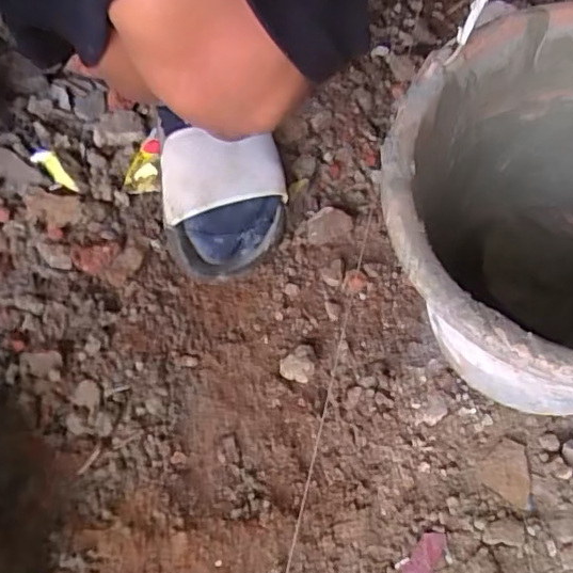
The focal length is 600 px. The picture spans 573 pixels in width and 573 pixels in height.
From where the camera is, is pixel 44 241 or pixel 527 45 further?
pixel 44 241

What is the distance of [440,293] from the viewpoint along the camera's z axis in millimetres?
305

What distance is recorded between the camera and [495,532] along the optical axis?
403mm

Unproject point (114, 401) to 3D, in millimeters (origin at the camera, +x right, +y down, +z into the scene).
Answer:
(-138, 96, 510)

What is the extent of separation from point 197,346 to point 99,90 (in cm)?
34.6

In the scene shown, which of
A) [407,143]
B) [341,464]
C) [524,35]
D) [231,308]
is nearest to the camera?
[407,143]

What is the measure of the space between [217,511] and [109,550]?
0.259 ft

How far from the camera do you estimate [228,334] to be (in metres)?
0.55

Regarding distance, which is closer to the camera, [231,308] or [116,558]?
[116,558]

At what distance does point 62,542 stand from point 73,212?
302 millimetres

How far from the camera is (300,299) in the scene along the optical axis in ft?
1.83

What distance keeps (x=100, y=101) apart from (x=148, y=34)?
493 millimetres

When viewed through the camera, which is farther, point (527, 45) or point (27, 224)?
point (27, 224)

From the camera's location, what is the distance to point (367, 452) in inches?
18.15

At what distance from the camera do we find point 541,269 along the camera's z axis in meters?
0.52

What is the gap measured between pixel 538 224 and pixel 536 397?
0.20 metres

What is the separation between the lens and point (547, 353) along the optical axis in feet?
0.91

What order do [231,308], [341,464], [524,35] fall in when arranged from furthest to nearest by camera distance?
1. [231,308]
2. [341,464]
3. [524,35]

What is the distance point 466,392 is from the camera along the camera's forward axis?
0.47 meters

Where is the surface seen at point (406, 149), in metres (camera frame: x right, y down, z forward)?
(0.071, -0.079, 0.353)

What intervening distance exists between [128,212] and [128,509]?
28.6 centimetres

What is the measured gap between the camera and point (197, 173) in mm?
566

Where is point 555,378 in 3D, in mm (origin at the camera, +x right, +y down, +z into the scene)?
(132, 45, 279)
